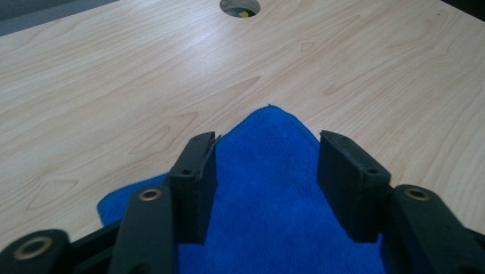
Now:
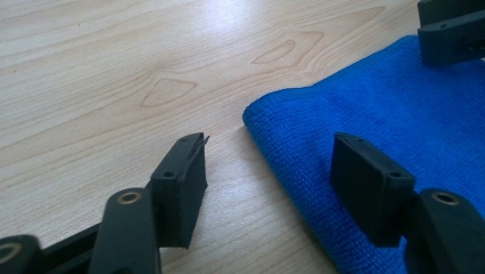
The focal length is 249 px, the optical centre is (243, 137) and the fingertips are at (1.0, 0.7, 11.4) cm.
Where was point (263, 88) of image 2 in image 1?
[134, 176]
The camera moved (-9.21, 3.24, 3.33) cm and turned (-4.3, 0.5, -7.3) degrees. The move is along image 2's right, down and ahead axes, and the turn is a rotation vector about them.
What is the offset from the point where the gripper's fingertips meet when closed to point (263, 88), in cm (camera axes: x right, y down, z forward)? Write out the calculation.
Same point in image 1: (134, 176)
Lens distortion: small
Without the rotation = (134, 176) rotated by (4.3, -0.5, 7.3) degrees = (129, 143)
Disparity in x = 129 − 263 = -134 px
Pixels from centre = 129 − 243 = -114 px
Depth = (focal length × move right − pixels from centre × move ahead) ÷ disparity = (249 × (-9.21) − (-114) × 3.33) ÷ (-134) = (-2293.29 − (-379.62)) ÷ (-134) = -1913.67 ÷ (-134) = 14.3 cm
Right of the camera = (x − centre x) × depth ÷ focal length = (263 − 243) × 14.3 ÷ 249 = 1.1 cm
Down from the camera = (y − centre y) × depth ÷ focal length = (88 − 137) × 14.3 ÷ 249 = -2.8 cm
Offset = (right, down, depth) − fingertips = (1.1, -2.8, 14.3) − (1.0, 0.7, 11.4) = (0.1, -3.5, 2.9) cm
Between the fingers? no
